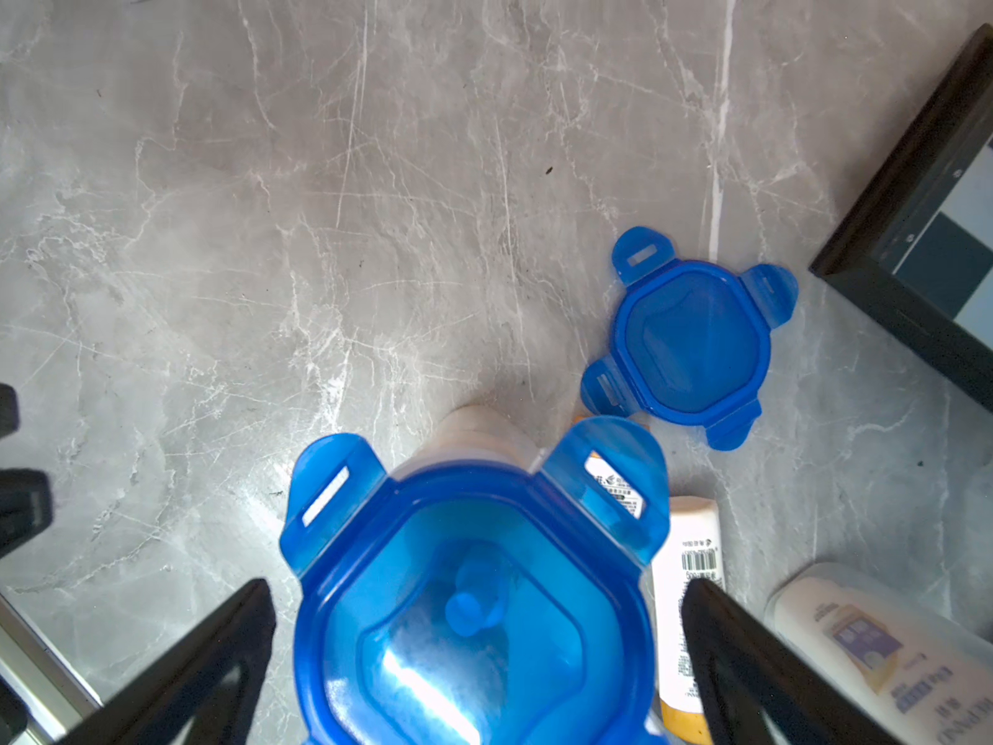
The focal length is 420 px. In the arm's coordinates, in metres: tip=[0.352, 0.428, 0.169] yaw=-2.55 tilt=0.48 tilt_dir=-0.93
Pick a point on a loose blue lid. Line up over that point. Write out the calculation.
Loose blue lid: pixel (694, 338)
Going straight down, the gripper lands at: (479, 600)
Offset right in the image: about 0.114 m
Offset up in the image: about 0.066 m
Image right, in the arm's axes = (cos(yaw), sin(yaw)) = (cos(-2.55), sin(-2.55)) = (-0.830, -0.558)
Image up, in the arm's axes = (-sin(yaw), cos(yaw)) = (0.558, -0.830)
Move = offset right * image right + offset up * image up = 0.114 * (-0.830, -0.558) + 0.066 * (0.558, -0.830) = (-0.058, -0.118) m
Goal = tip + move = (0.352, 0.428) + (-0.058, -0.118) = (0.294, 0.310) m
Distance to move = sqrt((-0.058)^2 + (-0.118)^2) = 0.131 m
Already lined up (within 0.02 m)? 0.131 >= 0.02, so no
